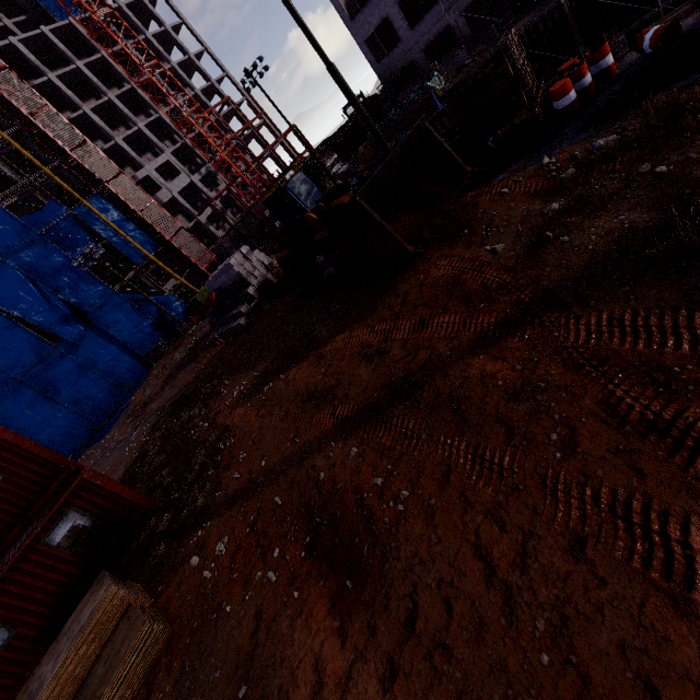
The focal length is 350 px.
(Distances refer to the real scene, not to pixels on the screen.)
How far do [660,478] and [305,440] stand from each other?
6525mm

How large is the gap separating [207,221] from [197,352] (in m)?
30.2

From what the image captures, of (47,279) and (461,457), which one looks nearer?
(461,457)

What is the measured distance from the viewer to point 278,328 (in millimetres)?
16141

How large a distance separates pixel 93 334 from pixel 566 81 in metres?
42.3

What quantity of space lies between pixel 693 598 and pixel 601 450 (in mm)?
1509

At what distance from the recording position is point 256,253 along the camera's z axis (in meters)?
23.0

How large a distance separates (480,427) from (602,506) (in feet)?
6.15

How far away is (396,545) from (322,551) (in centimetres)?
175

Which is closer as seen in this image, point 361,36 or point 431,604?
point 431,604

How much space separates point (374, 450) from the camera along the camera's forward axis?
6.68 m

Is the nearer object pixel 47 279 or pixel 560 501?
pixel 560 501

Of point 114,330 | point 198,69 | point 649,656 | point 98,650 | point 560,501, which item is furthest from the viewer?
point 198,69

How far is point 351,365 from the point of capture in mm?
9250

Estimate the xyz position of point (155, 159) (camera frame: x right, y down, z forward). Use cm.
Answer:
(-2524, -2481, 4550)

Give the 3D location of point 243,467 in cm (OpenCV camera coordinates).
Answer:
(-296, 327, 973)

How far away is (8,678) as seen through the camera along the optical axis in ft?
29.7

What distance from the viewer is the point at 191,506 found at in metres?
9.80

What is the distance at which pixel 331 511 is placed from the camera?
6.48 m

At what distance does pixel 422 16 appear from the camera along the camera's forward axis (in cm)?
3338

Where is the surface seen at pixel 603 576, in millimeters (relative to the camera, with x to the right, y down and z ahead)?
(2470, 2214, 3414)

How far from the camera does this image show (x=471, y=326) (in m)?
7.12

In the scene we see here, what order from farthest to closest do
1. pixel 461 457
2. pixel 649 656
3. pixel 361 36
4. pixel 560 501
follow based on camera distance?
1. pixel 361 36
2. pixel 461 457
3. pixel 560 501
4. pixel 649 656
